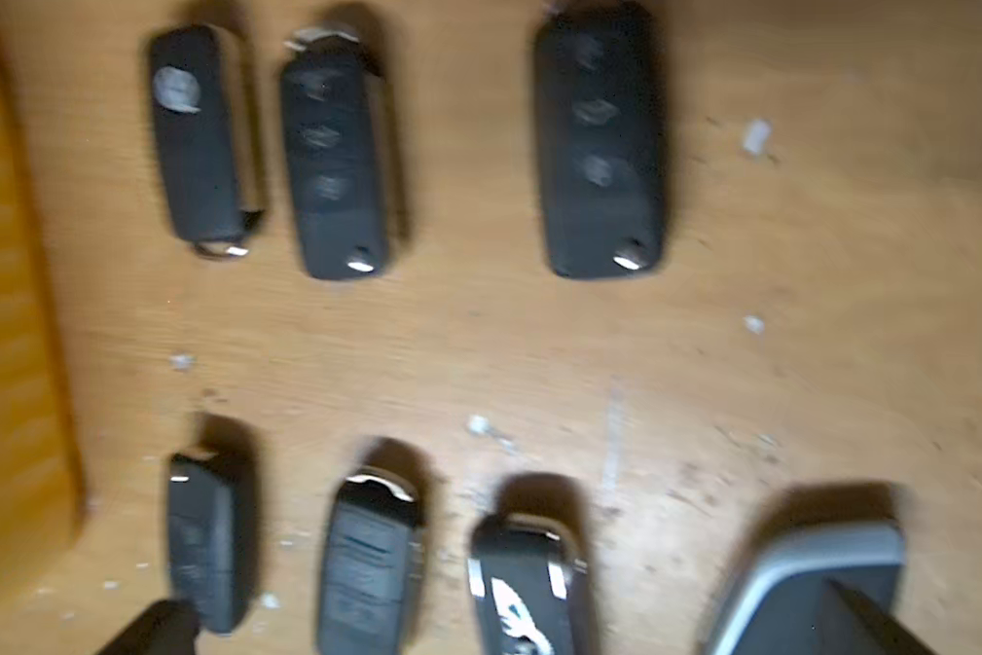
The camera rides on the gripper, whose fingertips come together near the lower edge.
Does the far-row key near (601, 144) lie closer than 5.3 cm to the tips of the claw? Reply YES or NO.
=> NO.
